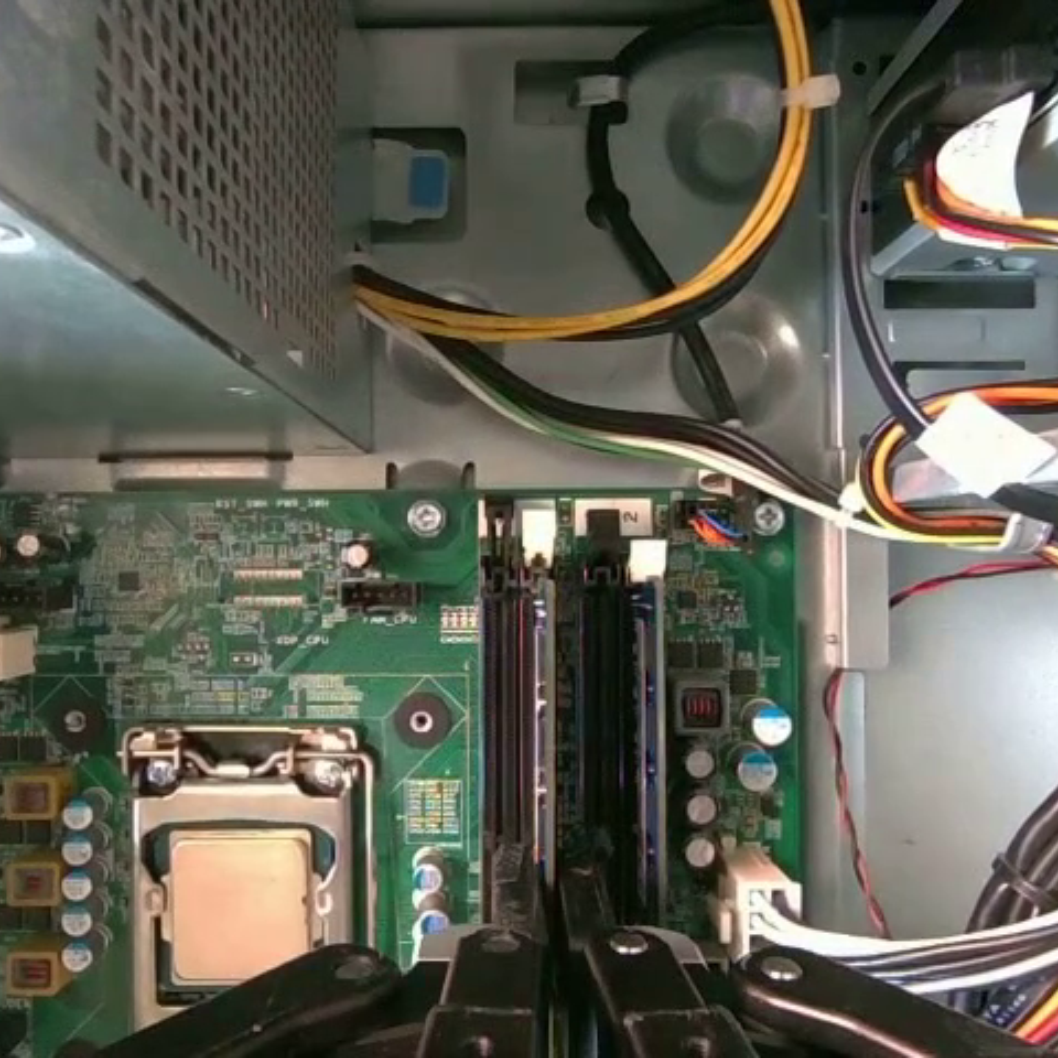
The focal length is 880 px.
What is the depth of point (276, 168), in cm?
12.0
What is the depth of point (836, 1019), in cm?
8.5
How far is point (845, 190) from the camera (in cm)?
19.1
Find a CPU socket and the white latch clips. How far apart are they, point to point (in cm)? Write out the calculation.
CPU socket: pixel (243, 884), depth ≈ 18.1 cm
White latch clips: pixel (536, 530), depth ≈ 16.9 cm
Offset in the image plane ≈ 9.5 cm
Depth offset = 18.1 - 16.9 = 1.2 cm
Total distance = √(offset in the image plane² + depth offset²) = √(9.5² + 1.2²) = 9.6 cm
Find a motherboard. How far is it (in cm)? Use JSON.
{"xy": [234, 642], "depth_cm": 18.8}
